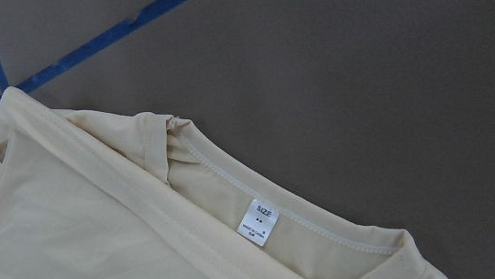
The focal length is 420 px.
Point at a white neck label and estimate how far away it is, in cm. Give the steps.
Pixel: (255, 227)
Endpoints: (249, 238), (267, 204)
Size in pixels = √((267 - 249)² + (238 - 204)²) = 38 px
Real size ≈ 2.6 cm
Depth = focal length · real size / size in pixels = 420 · 2.6 / 38 = 28.7 cm
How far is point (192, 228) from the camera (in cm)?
28.2
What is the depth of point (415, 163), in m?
0.243
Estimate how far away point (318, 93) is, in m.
0.256
